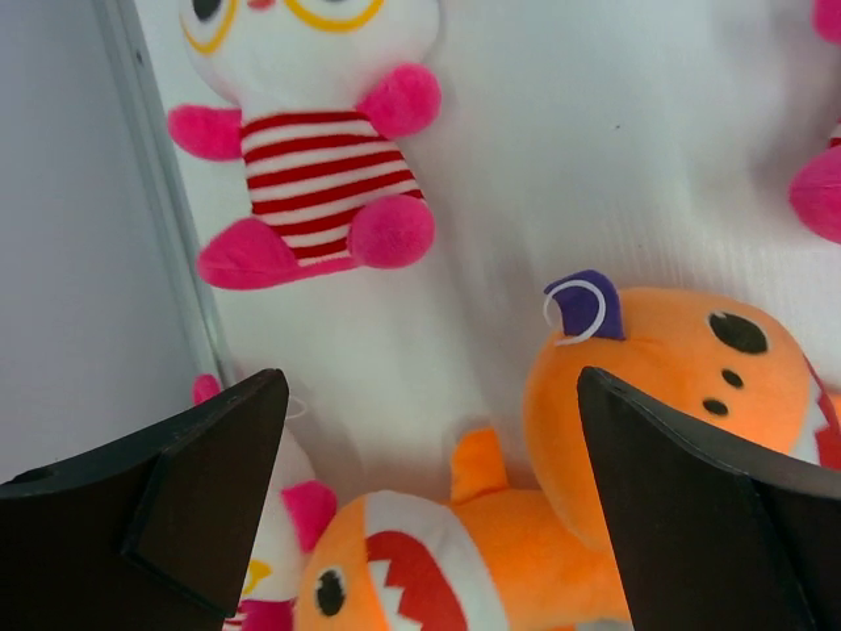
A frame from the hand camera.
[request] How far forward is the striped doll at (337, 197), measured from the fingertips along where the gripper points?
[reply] 11.5 centimeters
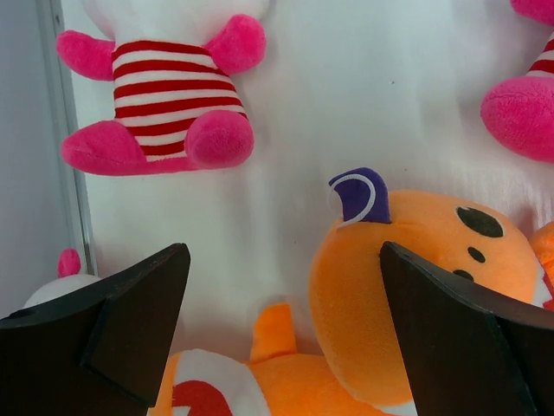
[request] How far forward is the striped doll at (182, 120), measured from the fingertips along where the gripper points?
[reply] 9.2 centimeters
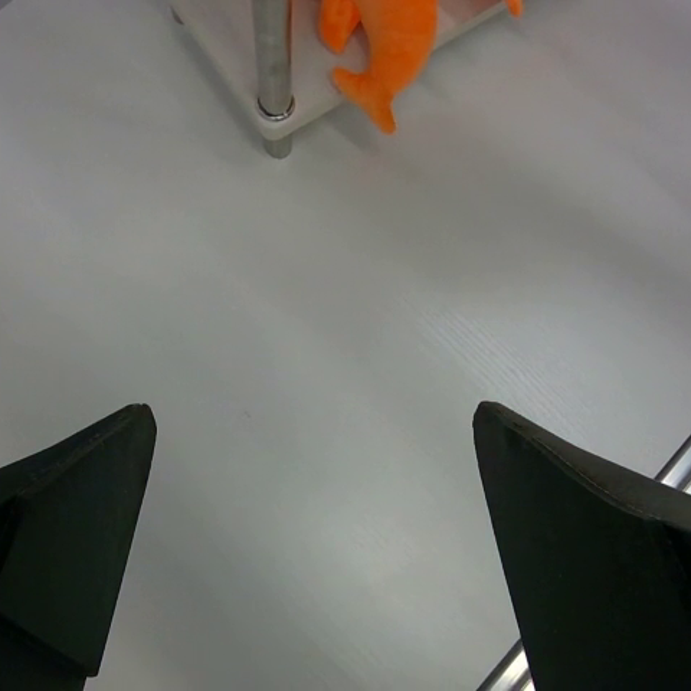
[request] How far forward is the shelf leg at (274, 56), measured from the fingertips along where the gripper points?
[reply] 29.8 centimeters
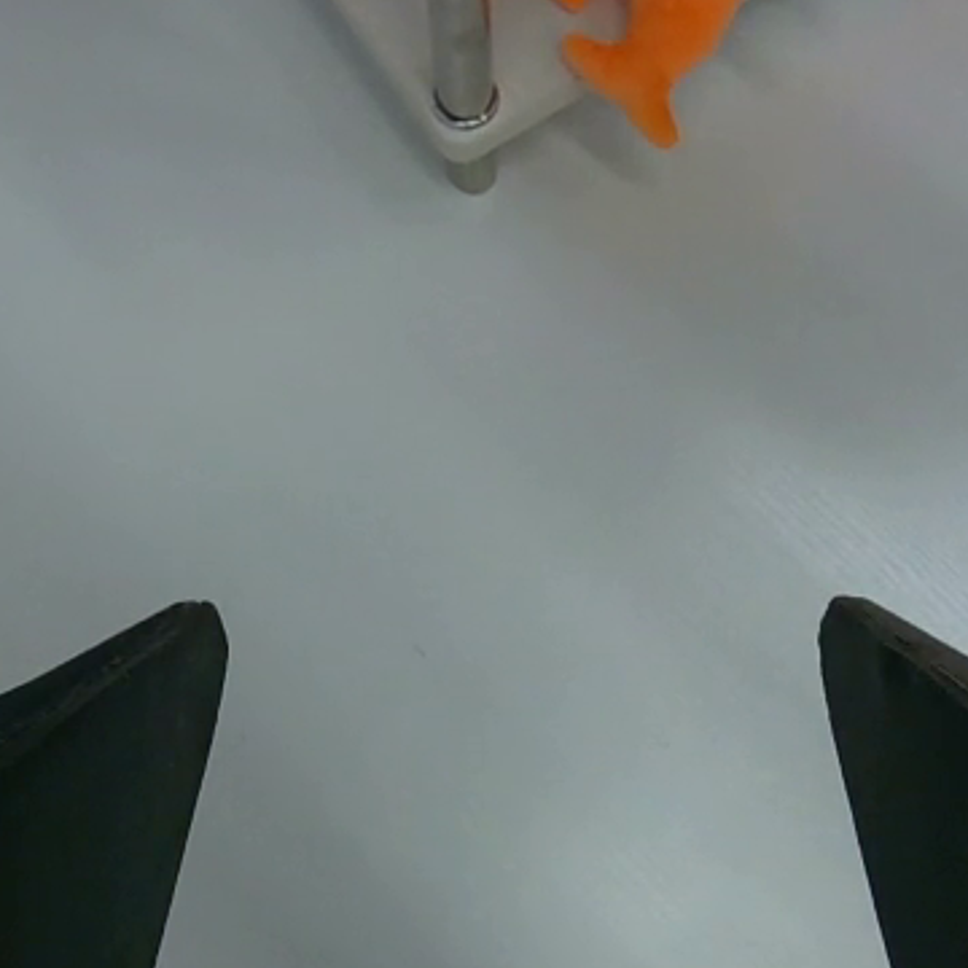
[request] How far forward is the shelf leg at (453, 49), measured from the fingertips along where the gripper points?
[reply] 31.7 centimeters
